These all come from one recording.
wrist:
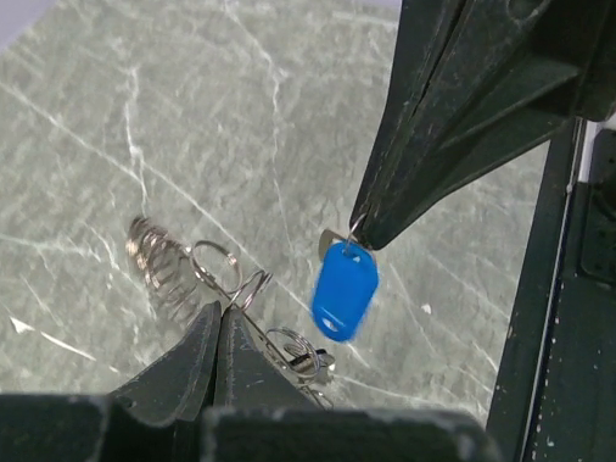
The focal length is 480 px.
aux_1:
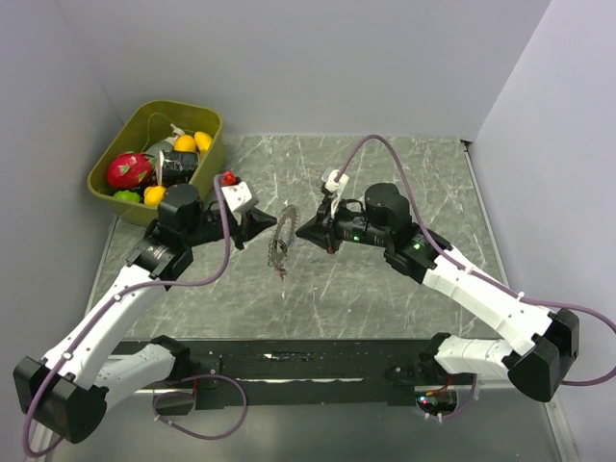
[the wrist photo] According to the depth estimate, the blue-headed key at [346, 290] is 0.168 m from the camera.
